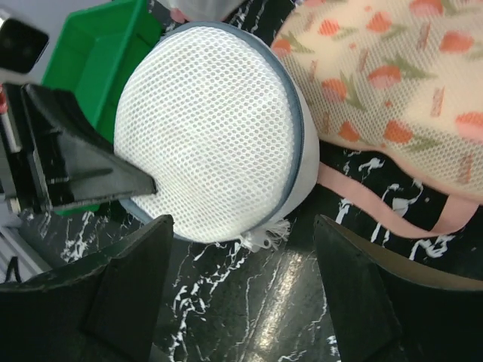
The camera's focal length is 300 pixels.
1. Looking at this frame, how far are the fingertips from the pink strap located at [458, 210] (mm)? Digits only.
188
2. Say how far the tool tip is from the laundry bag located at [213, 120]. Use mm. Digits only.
91
